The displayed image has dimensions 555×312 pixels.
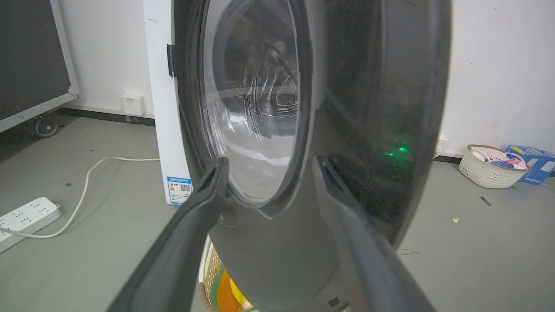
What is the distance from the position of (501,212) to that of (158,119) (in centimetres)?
144.4

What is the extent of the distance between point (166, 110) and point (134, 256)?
394mm

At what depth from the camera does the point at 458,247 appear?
72.5cm

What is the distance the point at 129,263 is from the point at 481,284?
1.02 m

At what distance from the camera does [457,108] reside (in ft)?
3.52

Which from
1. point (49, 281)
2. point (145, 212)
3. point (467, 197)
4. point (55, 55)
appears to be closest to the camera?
point (49, 281)

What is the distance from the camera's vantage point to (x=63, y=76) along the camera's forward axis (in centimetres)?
89.0

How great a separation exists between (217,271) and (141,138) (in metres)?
0.83

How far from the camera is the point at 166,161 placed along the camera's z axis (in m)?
0.58

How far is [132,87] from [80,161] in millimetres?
414

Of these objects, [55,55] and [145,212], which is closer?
[145,212]

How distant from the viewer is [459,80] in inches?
39.15

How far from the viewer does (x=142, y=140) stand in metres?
1.00

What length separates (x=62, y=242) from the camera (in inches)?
21.33

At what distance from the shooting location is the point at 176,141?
0.54 metres

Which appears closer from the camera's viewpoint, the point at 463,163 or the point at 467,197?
the point at 467,197

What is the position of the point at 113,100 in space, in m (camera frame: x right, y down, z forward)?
(-0.821, -0.260, 1.059)

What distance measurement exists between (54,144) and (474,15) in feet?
6.26

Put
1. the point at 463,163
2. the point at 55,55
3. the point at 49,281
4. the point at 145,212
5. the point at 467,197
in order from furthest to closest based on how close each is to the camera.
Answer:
the point at 463,163, the point at 467,197, the point at 55,55, the point at 145,212, the point at 49,281

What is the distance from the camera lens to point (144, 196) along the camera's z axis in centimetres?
72.0

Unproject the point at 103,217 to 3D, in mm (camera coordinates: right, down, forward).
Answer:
(-519, 202, 628)

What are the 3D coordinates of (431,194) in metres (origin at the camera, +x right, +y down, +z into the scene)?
(0.737, 0.206, 0.966)

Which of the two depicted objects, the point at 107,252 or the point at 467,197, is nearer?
the point at 107,252
